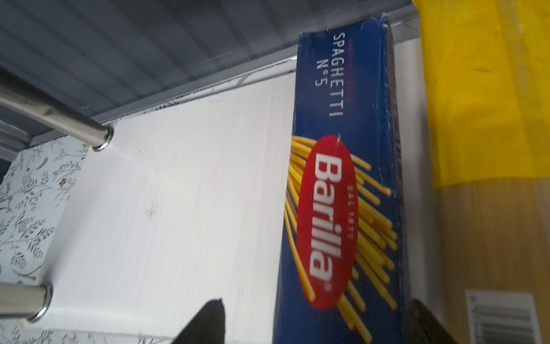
**Question:** Report the depth value at the point at [375, 204].
**Answer:** 14.2cm

**Question:** What distance is the point at [54, 342] from the camera at?
**Answer:** 36.9cm

**Question:** Camera-to-point at [111, 21] range?
**Answer:** 39.6cm

